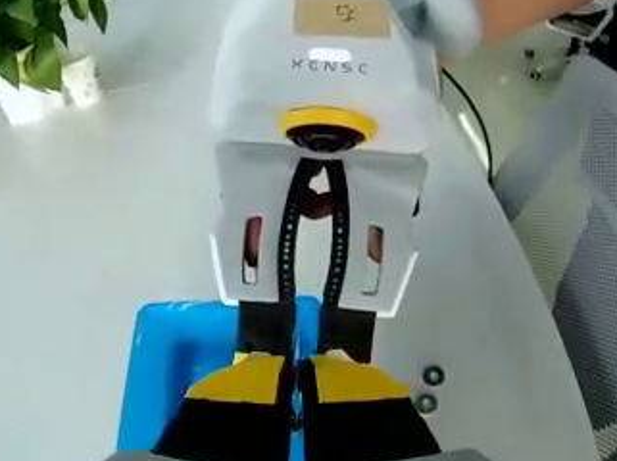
If I'm looking through this camera, how far away is the container at 162,375 (mm)? A rough figure will do. -> 258 mm.
What's the depth of the spot at 564,315 in this frame (mm)? A rough figure will do. -> 311 mm.
Of the two, the spot at 556,185 and the spot at 587,302, which is closest to the camera? -> The spot at 587,302.
So how far away from us is the spot at 423,271 in this picture (mm)? A rough figure will do. -> 322 mm.
Depth reading at the spot at 258,114 (mm)? A rough figure will do. -> 105 mm.
What's the distance to the spot at 394,18 from the camera position (mm)? A rough figure will do. -> 94 mm.
From this vantage point, how far off is the spot at 350,135 (mm)? A rough figure will do. -> 107 mm.
